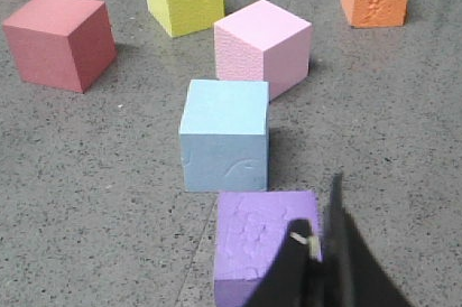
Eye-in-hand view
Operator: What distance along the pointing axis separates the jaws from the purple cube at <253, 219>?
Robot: approx. 7.0in
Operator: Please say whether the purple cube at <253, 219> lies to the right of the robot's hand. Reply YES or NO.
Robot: NO
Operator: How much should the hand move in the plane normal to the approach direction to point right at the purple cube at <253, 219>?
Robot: left 1.5in / down 3.9in
